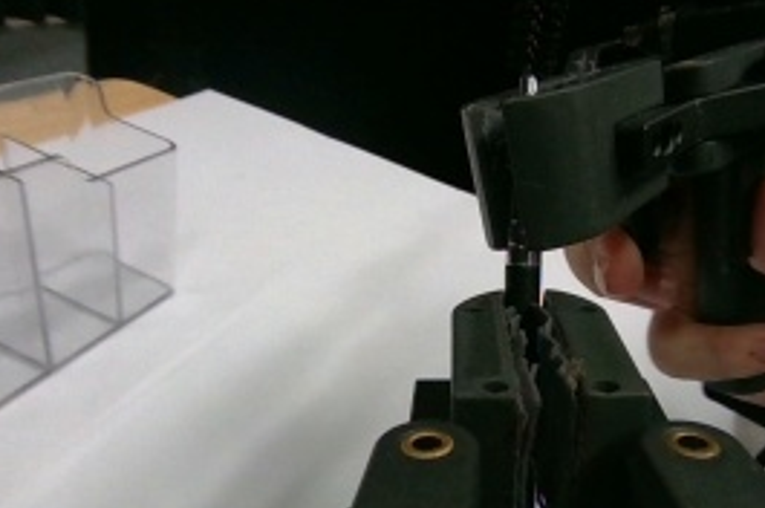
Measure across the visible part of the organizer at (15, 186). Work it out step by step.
True span ≈ 13.4 cm
Edges: (14, 85), (14, 393)
Apparent span = 393 - 85 = 308 px
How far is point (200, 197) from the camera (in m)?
0.430
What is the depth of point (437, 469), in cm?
6.8
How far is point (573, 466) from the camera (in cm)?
8.0
